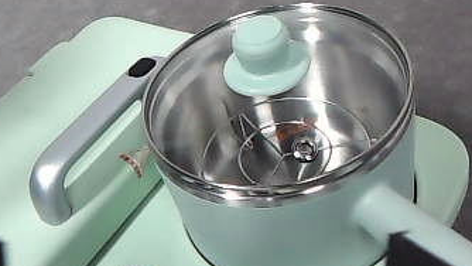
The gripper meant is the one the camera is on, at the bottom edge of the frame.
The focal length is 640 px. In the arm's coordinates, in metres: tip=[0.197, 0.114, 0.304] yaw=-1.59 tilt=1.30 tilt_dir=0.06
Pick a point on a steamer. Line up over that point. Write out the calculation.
Steamer: pixel (296, 220)
Where the gripper would land: below the picture
Error right in the picture ≈ 0.009 m
Error up in the picture ≈ 0.141 m
Picture right, in the arm's axes = (cos(yaw), sin(yaw)) = (cos(-1.59), sin(-1.59)) = (-0.019, -1.000)
Picture up, in the arm's axes = (-sin(yaw), cos(yaw)) = (1.000, -0.019)
Move = error right × picture right + error up × picture up = 0.009 × (-0.019, -1.000) + 0.141 × (1.000, -0.019) = (0.141, -0.012) m
Goal = tip + move = (0.197, 0.114) + (0.141, -0.012) = (0.338, 0.102) m
Length of the move = √(0.141² + (-0.012)²) = 0.142 m
Lined up before moving (within 0.02 m)? 0.142 ≥ 0.02, so no
